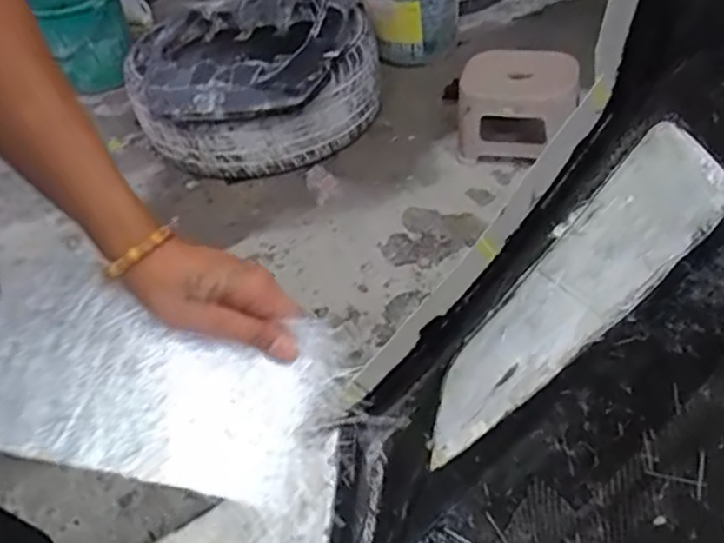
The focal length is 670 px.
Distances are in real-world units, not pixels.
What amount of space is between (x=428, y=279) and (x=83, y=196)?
89.0cm

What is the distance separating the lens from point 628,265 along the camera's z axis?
54.0cm

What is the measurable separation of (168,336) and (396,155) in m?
1.198

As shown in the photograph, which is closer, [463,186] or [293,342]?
[293,342]

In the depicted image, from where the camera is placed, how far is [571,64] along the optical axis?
142.1cm

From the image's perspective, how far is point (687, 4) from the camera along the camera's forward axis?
1.882ft

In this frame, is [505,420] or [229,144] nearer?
[505,420]

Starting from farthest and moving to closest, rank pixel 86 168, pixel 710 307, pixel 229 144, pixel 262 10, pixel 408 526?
1. pixel 262 10
2. pixel 229 144
3. pixel 408 526
4. pixel 710 307
5. pixel 86 168

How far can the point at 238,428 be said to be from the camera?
0.468m

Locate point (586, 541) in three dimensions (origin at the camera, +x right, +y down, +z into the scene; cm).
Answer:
(19.1, 23.0, 56.0)

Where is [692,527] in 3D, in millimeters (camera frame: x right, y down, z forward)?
(260, 202, 510)

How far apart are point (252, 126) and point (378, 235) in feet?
1.275

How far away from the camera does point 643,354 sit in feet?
1.799

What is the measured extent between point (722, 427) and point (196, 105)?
1246 mm

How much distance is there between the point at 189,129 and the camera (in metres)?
1.529

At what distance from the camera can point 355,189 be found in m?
1.517

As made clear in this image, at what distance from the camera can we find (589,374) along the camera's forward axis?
571 millimetres

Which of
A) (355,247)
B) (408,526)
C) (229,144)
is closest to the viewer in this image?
(408,526)

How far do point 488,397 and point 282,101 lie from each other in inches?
40.26

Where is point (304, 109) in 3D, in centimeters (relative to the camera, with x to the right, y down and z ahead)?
(-12.7, -36.6, 153.6)

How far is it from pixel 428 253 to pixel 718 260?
82.1 cm

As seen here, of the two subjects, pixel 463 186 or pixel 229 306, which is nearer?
pixel 229 306

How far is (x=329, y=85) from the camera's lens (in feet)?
5.043
